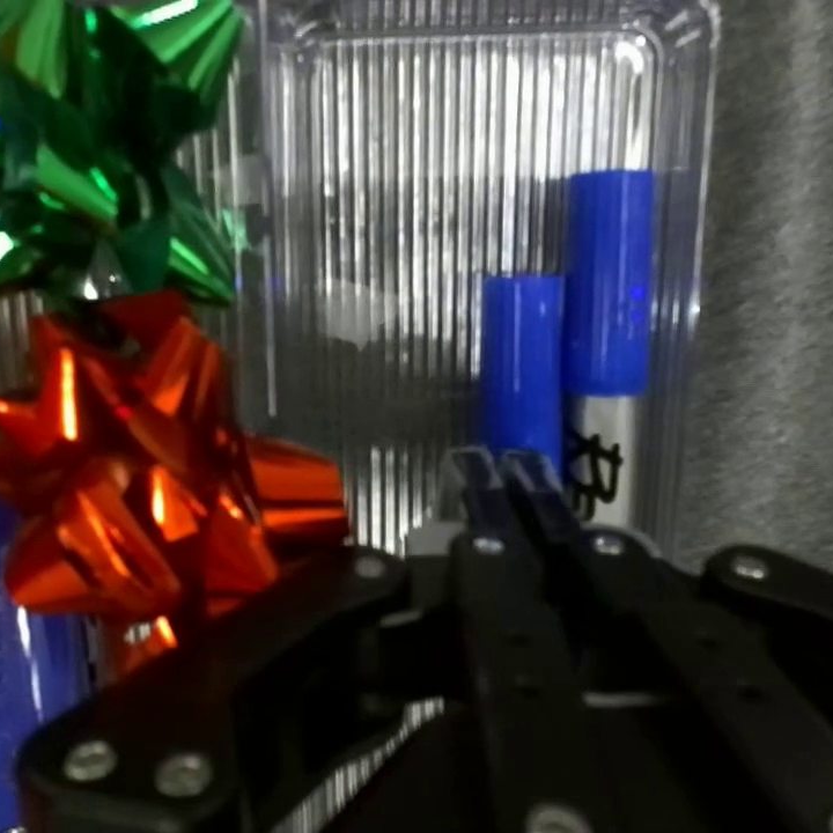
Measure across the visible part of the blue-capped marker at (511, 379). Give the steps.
Actual size ≈ 1.6 cm
Opposite edges: (481, 379), (561, 379)
Size in pixels = 561 − 481 = 80 px
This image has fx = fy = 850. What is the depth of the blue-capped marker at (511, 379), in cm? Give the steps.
Depth = focal length × actual size / size in pixels = 850 × 1.6 / 80 = 17.0 cm
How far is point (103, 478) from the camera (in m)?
0.121
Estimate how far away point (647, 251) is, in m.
0.168
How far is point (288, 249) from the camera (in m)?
0.184
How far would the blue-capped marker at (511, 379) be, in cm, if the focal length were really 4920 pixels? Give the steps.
Depth = focal length × actual size / size in pixels = 4920 × 1.6 / 80 = 98.4 cm
